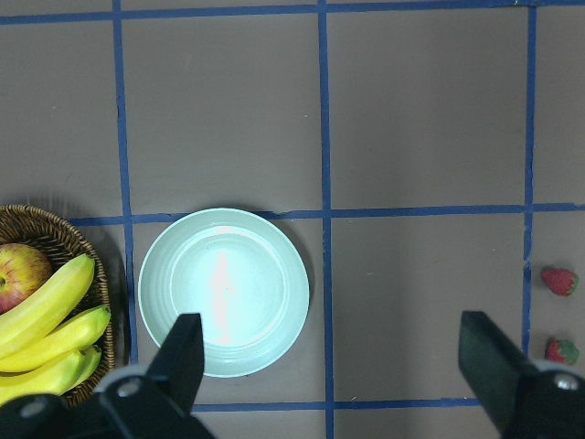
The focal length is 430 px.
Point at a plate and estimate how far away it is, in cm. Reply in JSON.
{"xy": [222, 264], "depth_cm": 51.1}
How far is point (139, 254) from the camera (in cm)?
51.7
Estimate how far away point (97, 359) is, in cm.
48.2
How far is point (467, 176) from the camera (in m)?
0.504
